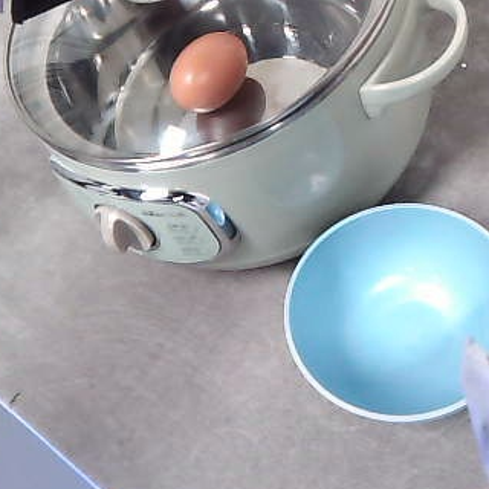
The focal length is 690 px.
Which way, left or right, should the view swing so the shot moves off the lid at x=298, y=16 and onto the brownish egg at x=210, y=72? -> Left
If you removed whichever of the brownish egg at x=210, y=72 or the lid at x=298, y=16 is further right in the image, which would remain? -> The brownish egg
